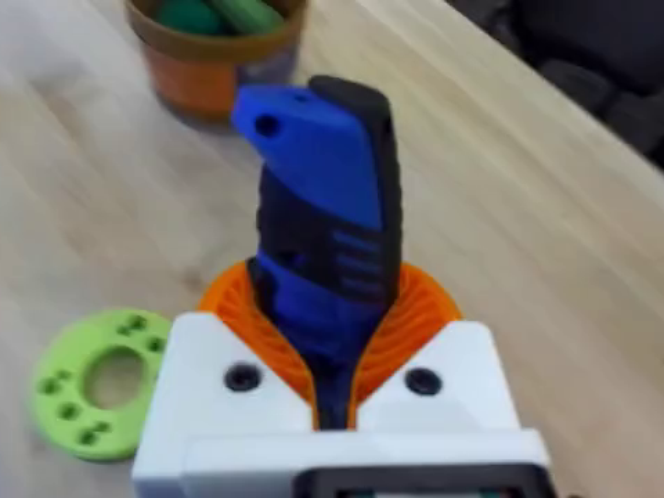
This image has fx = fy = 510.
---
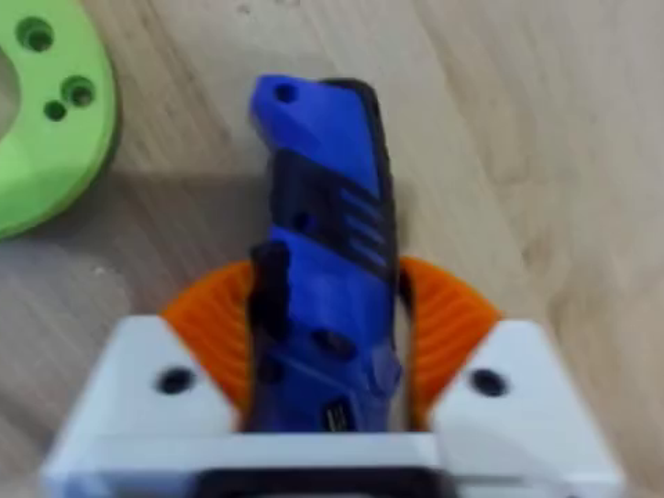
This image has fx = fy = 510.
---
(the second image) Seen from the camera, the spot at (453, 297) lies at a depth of 161 mm.
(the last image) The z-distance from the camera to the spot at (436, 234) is 223 mm.
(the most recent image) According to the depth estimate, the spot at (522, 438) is 107 mm from the camera.
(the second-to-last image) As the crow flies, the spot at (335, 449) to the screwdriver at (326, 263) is 67 mm.
